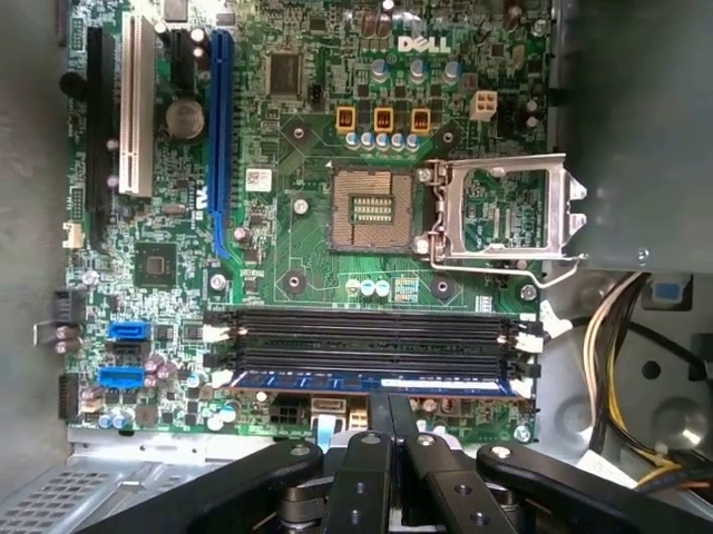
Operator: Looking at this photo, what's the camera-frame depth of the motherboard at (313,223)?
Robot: About 22.2 cm.
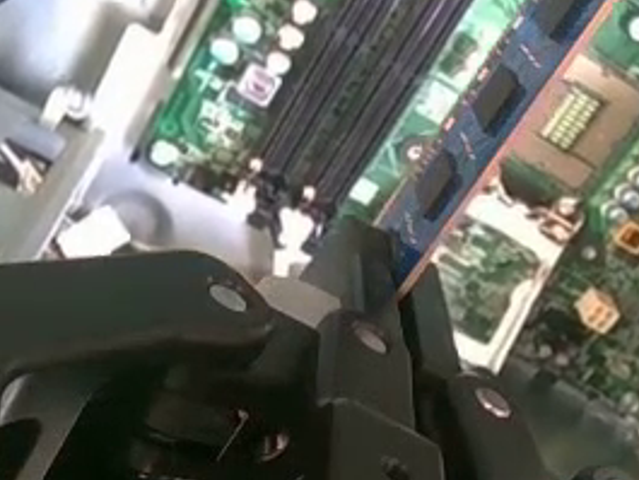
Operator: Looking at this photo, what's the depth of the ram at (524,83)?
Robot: About 13.6 cm.
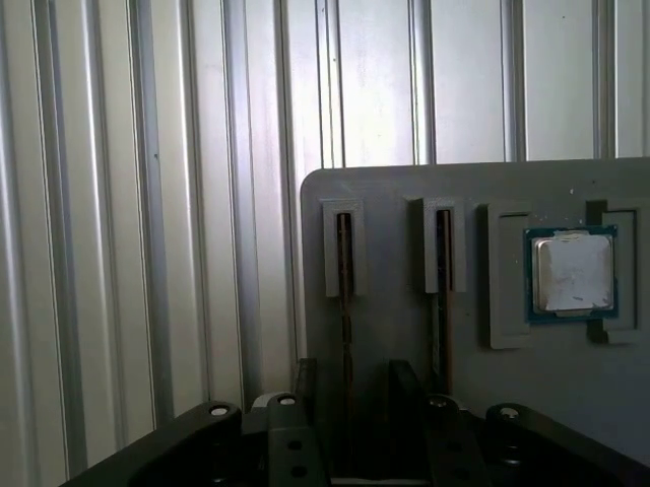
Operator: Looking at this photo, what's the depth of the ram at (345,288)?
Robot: About 15.3 cm.
